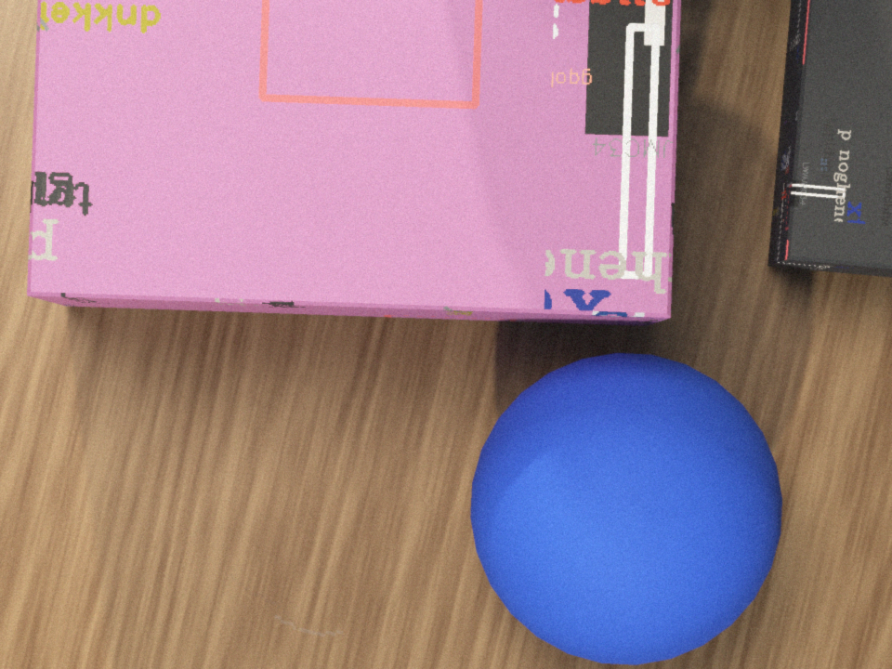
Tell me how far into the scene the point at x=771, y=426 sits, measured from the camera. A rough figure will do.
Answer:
77 cm
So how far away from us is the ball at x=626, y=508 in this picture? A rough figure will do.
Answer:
70 cm
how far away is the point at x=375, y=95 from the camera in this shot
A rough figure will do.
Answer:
69 cm
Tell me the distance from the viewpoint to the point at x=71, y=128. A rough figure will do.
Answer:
69 cm
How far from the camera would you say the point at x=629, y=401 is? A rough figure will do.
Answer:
71 cm
